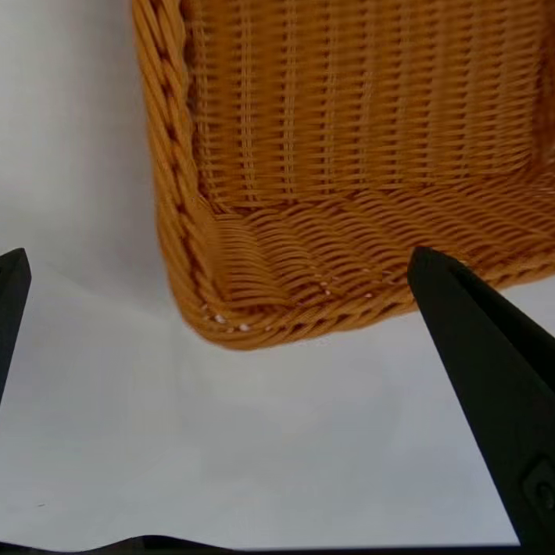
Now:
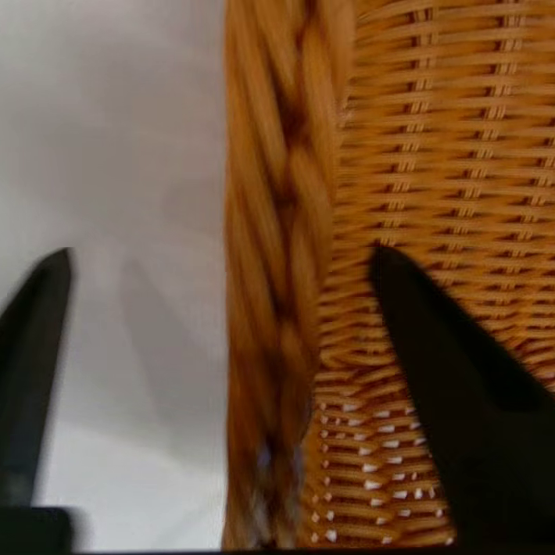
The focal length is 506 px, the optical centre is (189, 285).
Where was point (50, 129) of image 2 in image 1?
[35, 62]
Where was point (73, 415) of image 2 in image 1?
[59, 274]
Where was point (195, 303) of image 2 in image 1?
[137, 181]
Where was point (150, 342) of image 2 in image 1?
[109, 212]
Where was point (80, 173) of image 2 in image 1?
[54, 90]
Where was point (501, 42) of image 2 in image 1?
[295, 2]
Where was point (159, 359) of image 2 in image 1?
[116, 226]
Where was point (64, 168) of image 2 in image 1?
[44, 87]
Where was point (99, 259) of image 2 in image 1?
[70, 150]
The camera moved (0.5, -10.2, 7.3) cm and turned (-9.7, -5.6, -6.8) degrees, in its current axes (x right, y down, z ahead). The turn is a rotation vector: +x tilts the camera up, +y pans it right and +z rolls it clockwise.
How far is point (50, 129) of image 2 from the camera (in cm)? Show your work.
Match in image 1: (35, 62)
Lens distortion: small
With the camera's turn undone = (35, 62) rotated by (9.7, 5.6, 6.8) degrees = (110, -58)
Shift in y = -58 − 129 = -187 px
Pixels from centre = -58 − 285 = -343 px
Depth = (focal length × move down − pixels from centre × move ahead) ÷ shift = (506 × (-10.2) − (-343) × 7.3) ÷ (-187) = (-5161.2 − (-2503.9)) ÷ (-187) = -2657.3 ÷ (-187) = 14.2 cm
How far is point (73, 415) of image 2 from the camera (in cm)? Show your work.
Match in image 1: (59, 274)
Lens distortion: small
With the camera's turn undone = (59, 274) rotated by (9.7, 5.6, 6.8) degrees = (116, 176)
Shift in y = 176 − 415 = -239 px
Pixels from centre = 176 − 285 = -109 px
Depth = (focal length × move down − pixels from centre × move ahead) ÷ shift = (506 × (-10.2) − (-109) × 7.3) ÷ (-239) = (-5161.2 − (-795.7)) ÷ (-239) = -4365.5 ÷ (-239) = 18.3 cm
